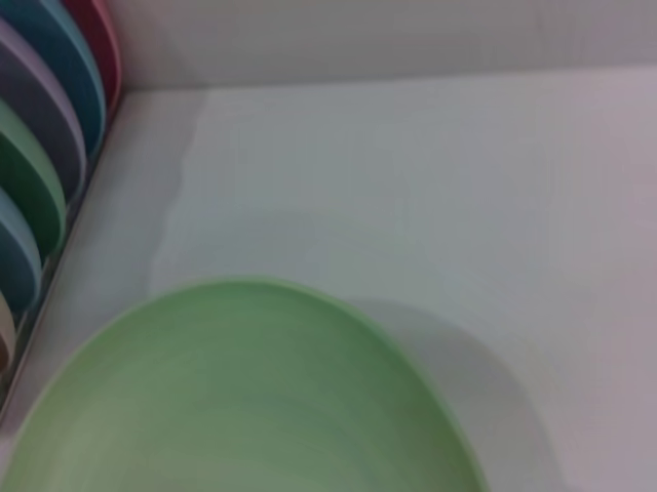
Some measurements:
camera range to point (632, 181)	30.2 centimeters
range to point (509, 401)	26.4 centimeters
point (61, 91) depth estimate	32.2 centimeters
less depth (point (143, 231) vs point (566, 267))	point (566, 267)
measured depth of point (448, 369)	27.8 centimeters
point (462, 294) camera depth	29.5 centimeters
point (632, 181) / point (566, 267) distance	5.7 centimeters
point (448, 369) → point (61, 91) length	23.8 centimeters
